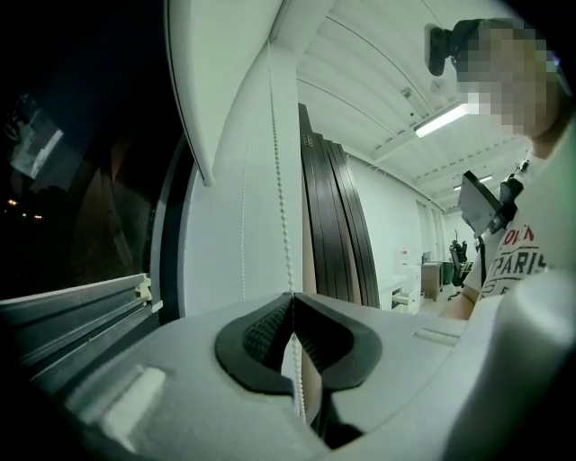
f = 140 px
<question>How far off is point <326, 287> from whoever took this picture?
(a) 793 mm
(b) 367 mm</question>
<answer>b</answer>
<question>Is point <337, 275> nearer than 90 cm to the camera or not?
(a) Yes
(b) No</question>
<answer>a</answer>
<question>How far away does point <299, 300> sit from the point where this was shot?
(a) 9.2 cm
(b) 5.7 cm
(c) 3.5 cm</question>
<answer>a</answer>
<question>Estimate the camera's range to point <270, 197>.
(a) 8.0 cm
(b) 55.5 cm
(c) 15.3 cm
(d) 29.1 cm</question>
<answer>d</answer>
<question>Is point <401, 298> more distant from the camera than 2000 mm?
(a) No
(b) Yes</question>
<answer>a</answer>
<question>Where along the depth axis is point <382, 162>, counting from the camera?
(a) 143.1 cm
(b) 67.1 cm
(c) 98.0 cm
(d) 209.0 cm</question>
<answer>d</answer>
